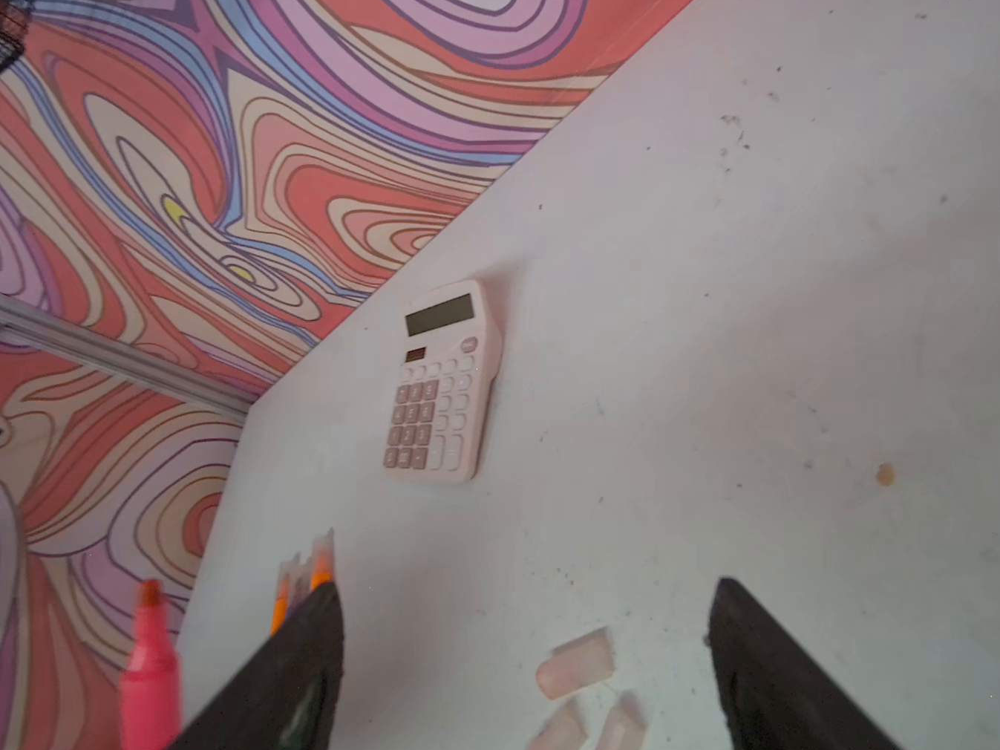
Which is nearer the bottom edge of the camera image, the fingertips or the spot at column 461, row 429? the fingertips
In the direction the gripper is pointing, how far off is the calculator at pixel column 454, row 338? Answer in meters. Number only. 0.293
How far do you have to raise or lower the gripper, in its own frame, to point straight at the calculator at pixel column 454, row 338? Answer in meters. 0.104 down
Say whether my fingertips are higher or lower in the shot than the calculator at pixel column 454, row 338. lower
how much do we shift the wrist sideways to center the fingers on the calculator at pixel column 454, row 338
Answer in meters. 0.047 to the left
